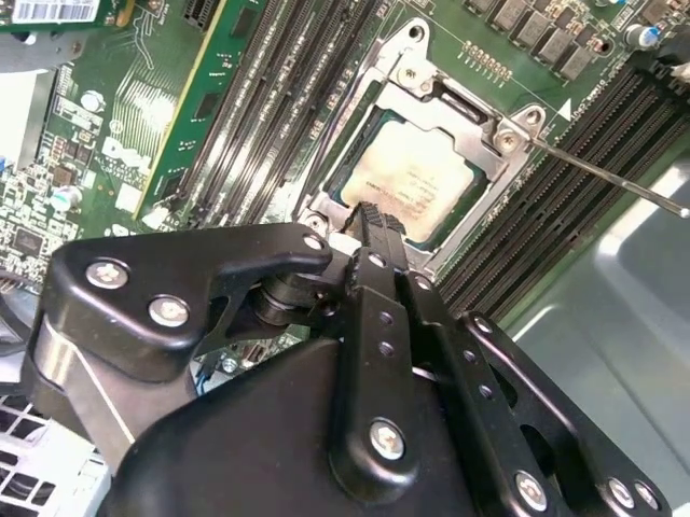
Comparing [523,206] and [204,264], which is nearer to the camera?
[204,264]

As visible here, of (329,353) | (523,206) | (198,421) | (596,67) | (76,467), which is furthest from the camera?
(76,467)

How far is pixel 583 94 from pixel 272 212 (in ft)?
0.432

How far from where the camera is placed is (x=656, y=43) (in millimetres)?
149

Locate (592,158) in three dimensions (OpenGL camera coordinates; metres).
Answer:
(0.100, 0.039, -0.171)

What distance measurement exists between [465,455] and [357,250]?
0.217 feet

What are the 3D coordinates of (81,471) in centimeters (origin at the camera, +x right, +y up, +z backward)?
(-13.5, -11.1, -21.8)

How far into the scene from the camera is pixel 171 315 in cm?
6.8

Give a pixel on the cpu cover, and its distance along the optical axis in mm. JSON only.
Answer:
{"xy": [437, 105], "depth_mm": 158}

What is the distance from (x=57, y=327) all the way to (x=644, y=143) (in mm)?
202

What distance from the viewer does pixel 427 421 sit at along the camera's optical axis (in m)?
0.079

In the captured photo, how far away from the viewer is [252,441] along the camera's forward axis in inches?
2.34

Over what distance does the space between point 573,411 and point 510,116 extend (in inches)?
4.44

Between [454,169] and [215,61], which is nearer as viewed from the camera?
[215,61]

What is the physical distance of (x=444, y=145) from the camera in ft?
0.542

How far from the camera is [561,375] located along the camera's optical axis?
0.179 metres

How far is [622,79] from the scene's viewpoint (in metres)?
0.155

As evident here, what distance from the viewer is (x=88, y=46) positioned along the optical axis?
0.505 feet
